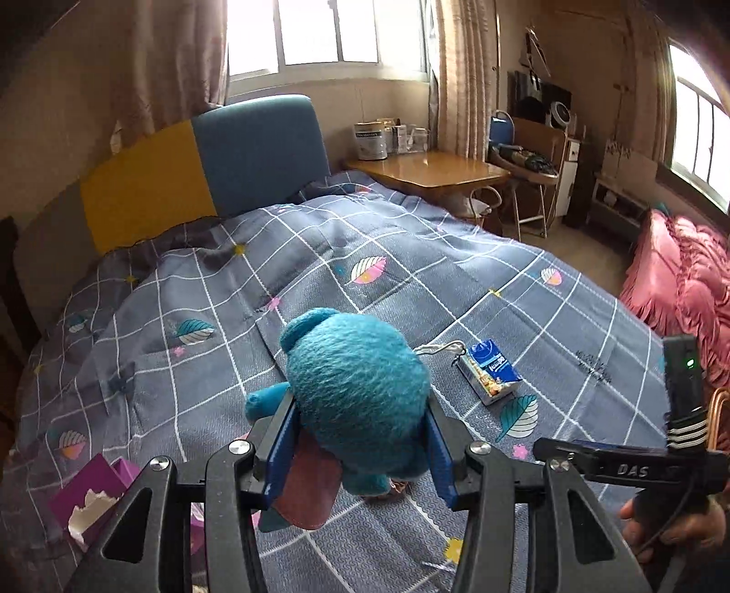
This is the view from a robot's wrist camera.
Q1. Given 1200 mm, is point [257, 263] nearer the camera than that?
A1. Yes

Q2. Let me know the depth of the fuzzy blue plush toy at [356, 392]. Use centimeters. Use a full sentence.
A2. From where the picture was taken, the fuzzy blue plush toy at [356, 392] is about 9.1 cm away.

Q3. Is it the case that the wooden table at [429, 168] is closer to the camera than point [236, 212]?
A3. No

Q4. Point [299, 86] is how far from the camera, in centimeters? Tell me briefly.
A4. The camera sees point [299, 86] at a depth of 82.1 cm.

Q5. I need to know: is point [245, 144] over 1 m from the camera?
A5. No

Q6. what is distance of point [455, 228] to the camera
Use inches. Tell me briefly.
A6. Point [455, 228] sits 27.8 in from the camera.

